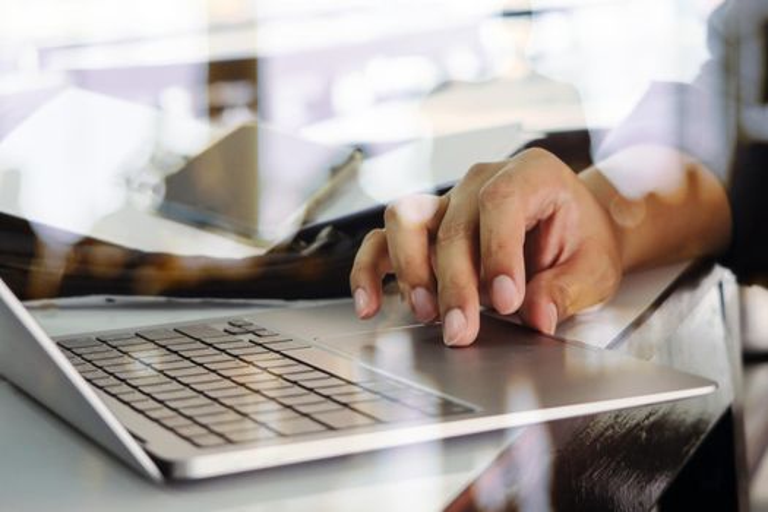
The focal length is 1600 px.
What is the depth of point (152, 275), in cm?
96.0
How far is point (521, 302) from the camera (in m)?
0.801
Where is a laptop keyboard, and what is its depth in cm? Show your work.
Pixel: (240, 384)
Endpoints: (68, 357), (471, 410)
Apparent size = sqrt((471 - 68)^2 + (410 - 357)^2) = 406 px
Physical size: about 17.0 cm
Distance = focal length * physical size / apparent size = 1600 * 17.0 / 406 = 67.0 cm
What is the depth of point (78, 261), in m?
0.959
